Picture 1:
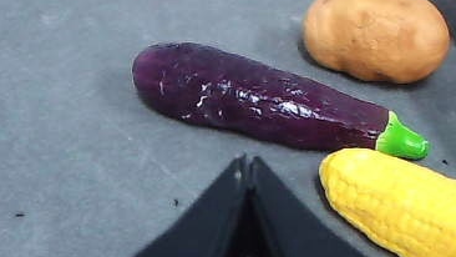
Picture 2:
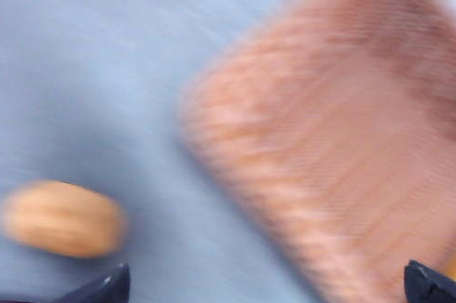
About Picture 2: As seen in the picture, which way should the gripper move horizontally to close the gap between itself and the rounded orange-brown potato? left
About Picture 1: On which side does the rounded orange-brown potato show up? right
